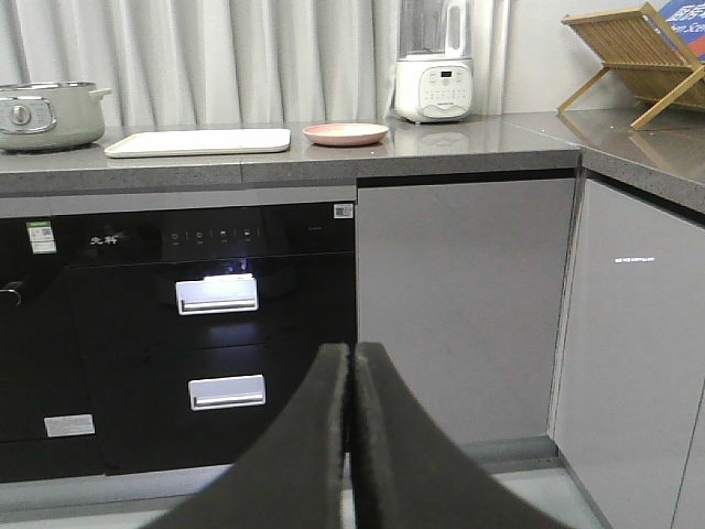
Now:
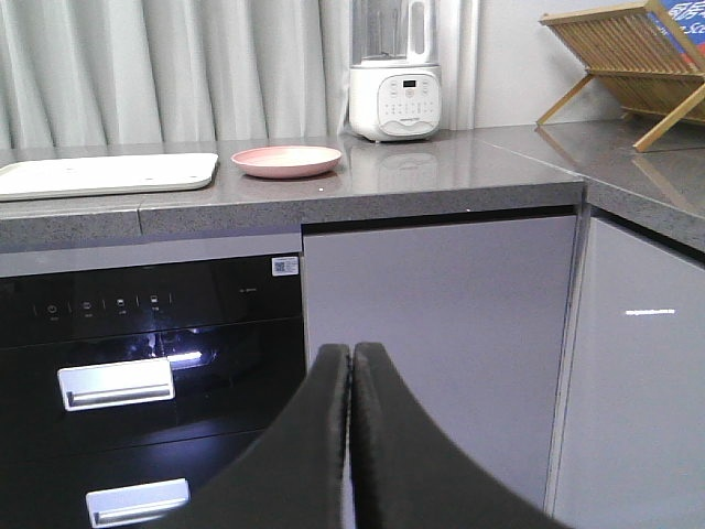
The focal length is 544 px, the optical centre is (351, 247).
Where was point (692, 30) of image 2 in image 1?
[690, 29]
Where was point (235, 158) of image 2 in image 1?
[305, 130]
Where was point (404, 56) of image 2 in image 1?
[443, 51]
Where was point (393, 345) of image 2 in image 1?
[426, 278]
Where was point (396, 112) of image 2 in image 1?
[434, 98]
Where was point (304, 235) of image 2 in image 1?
[358, 187]
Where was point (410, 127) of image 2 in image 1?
[445, 110]
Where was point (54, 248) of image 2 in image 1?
[179, 190]
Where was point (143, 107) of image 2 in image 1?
[227, 94]
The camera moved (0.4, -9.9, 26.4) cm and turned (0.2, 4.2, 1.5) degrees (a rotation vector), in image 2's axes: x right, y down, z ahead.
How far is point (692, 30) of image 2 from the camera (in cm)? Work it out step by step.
In image 1: (690, 29)
Lens distortion: small
With the camera's turn undone = (690, 29) rotated by (-0.2, -4.2, -1.5) degrees = (631, 32)
Shift in x = 631 − 692 = -61 px
Pixels from centre = 631 − 351 = 280 px
Depth = (focal length × move right − pixels from centre × move ahead) / shift = (544 × 0.4 − 280 × 26.4) / (-61) = (217.6 − 7392) / (-61) = -7174.4 / (-61) = 117.6 cm
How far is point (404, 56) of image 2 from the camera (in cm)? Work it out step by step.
In image 1: (443, 51)
Lens distortion: small
With the camera's turn undone = (443, 51) rotated by (-0.2, -4.2, -1.5) degrees = (397, 53)
Shift in x = 397 − 404 = -7 px, too small to triangulate
Estimated depth ≈ 126.4 cm
